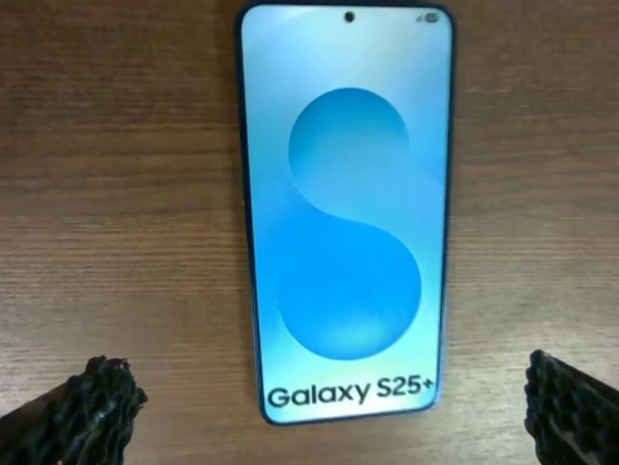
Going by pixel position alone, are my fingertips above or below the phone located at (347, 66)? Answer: below
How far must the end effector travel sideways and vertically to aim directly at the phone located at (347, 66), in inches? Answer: right by 0.2 inches, up by 2.4 inches
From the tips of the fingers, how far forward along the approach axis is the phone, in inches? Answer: 3.3 inches
